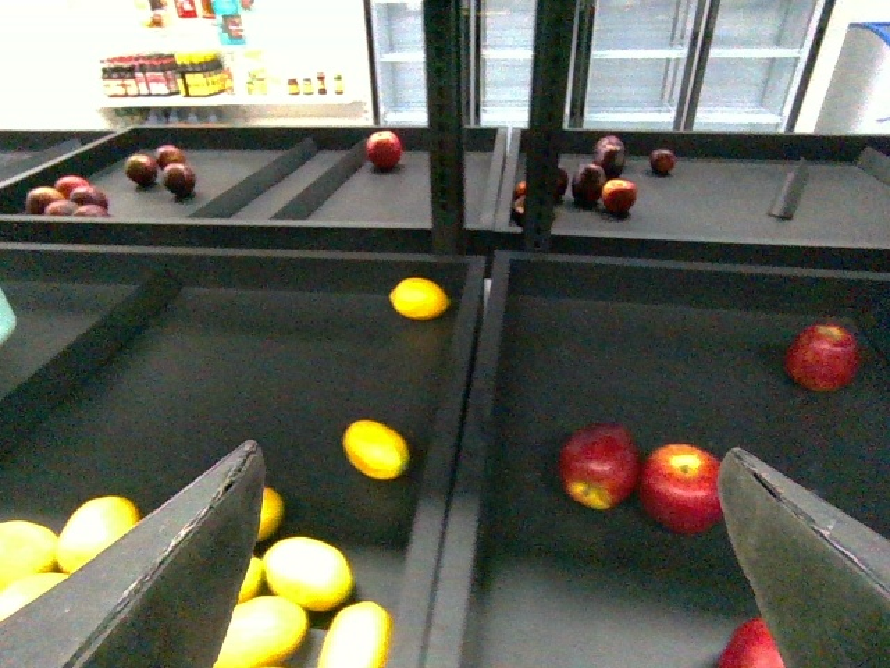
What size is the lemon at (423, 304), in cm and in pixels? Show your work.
True size ≈ 8.3 cm
Endpoints: (401, 281), (436, 317)
Size in pixels = √((436 - 401)² + (317 - 281)²) = 50 px
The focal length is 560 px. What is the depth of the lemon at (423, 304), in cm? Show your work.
Distance = focal length × true size / size in pixels = 560 × 8.3 / 50 = 93.0 cm
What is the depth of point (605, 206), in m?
1.211
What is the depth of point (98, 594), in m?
0.064
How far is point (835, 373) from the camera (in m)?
0.706
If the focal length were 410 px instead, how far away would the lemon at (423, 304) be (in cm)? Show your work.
Distance = focal length × true size / size in pixels = 410 × 8.3 / 50 = 68.1 cm
